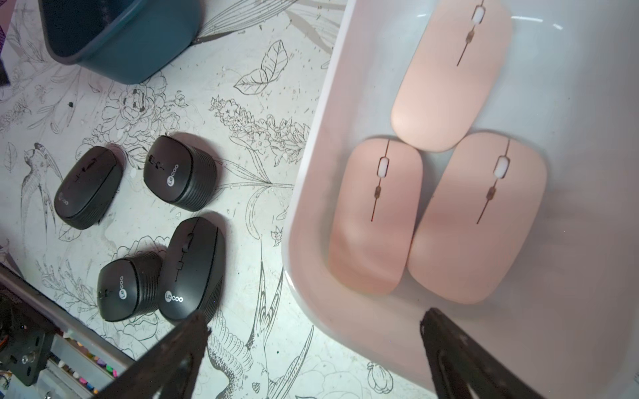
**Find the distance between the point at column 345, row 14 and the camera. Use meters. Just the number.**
0.139

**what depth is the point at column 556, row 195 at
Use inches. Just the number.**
6.0

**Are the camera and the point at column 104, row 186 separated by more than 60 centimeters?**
No.

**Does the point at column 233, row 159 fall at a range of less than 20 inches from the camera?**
Yes.

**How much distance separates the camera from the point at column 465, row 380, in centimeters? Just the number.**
7.1

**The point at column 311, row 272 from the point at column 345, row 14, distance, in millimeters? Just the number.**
154

